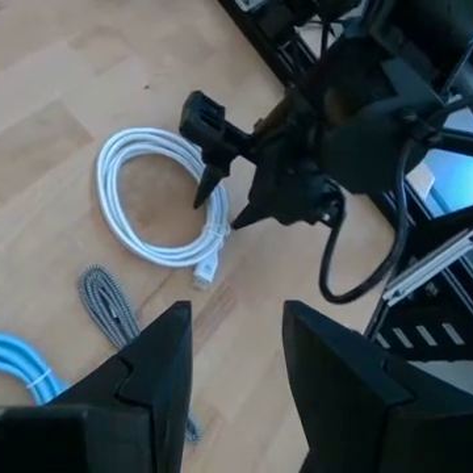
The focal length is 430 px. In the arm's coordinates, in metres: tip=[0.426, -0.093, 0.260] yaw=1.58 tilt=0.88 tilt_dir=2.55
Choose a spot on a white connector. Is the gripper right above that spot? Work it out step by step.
White connector: at (206, 267)
Spot straight below the gripper: (16, 364)
Gap right in the image ~ 0.165 m
Gap up in the image ~ 0.098 m
Image right, in the arm's axes = (cos(yaw), sin(yaw)) = (cos(1.58), sin(1.58)) = (-0.009, 1.000)
Image up, in the arm's axes = (-sin(yaw), cos(yaw)) = (-1.000, -0.009)
Move = gap right * image right + gap up * image up = 0.165 * (-0.009, 1.000) + 0.098 * (-1.000, -0.009) = (-0.099, 0.164) m
Target = tip + move = (0.426, -0.093) + (-0.099, 0.164) = (0.327, 0.071) m
Length of the move = sqrt((-0.099)**2 + 0.164**2) = 0.192 m
Lined up (within 0.02 m)? 0.192 >= 0.02, so no
